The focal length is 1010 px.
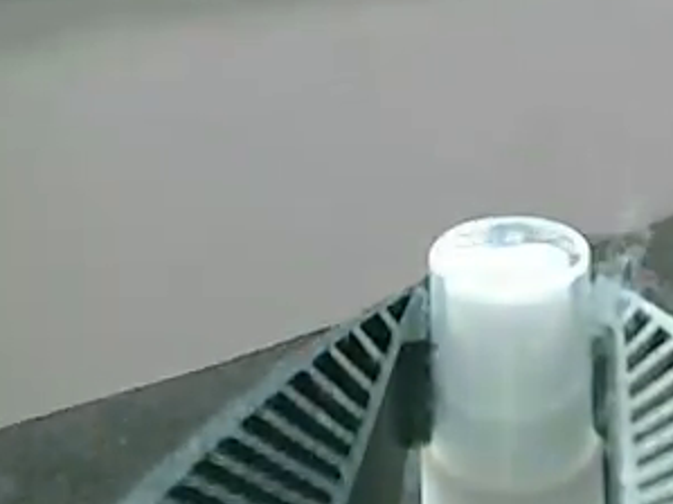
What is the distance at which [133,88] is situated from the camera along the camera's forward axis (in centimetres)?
48.8

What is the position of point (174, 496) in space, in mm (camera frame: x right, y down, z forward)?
(-15, 22, 99)

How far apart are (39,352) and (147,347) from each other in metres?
0.055

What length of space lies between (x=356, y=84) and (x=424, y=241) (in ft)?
0.422

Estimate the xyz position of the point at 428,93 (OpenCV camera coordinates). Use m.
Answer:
(0.051, -0.090, 0.569)

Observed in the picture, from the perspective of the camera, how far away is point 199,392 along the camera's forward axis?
1.893 feet

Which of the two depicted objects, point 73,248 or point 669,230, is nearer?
point 73,248

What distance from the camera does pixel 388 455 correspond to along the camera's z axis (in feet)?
0.381

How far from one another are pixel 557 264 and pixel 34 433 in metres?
0.474

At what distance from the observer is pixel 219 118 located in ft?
1.695

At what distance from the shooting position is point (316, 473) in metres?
0.103

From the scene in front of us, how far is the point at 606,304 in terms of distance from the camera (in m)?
0.122

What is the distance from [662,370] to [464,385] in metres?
0.026

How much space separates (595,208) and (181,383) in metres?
0.305

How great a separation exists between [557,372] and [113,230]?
424mm

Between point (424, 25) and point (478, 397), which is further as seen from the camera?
point (424, 25)

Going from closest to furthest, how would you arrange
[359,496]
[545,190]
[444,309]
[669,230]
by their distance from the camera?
1. [359,496]
2. [444,309]
3. [545,190]
4. [669,230]

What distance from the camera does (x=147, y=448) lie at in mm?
541

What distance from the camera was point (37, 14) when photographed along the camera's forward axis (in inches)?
17.65

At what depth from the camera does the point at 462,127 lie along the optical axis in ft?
1.960

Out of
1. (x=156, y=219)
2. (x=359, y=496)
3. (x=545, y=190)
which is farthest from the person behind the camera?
(x=545, y=190)

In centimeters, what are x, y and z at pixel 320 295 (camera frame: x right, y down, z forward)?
(-0.9, 2.6, 60.9)

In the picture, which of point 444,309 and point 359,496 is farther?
point 444,309
